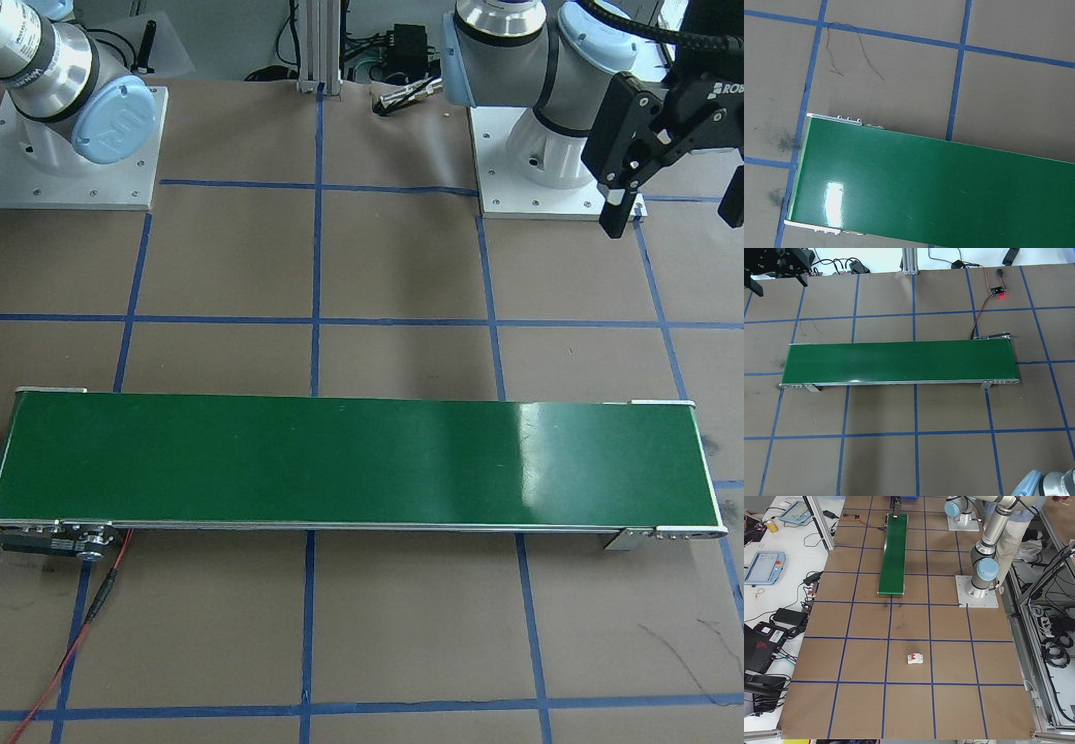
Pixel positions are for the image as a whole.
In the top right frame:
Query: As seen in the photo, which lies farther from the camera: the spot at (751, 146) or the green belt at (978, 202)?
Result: The spot at (751, 146).
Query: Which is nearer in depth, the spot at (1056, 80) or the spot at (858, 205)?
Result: The spot at (858, 205).
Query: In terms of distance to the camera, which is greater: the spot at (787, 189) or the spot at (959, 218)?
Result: The spot at (787, 189).
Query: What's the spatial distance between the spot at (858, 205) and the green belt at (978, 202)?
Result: 17.1 cm.
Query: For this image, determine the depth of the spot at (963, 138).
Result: 58.0 cm.
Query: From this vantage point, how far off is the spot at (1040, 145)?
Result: 57.3 cm.
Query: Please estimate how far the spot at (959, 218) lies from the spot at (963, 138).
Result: 14.1 cm.
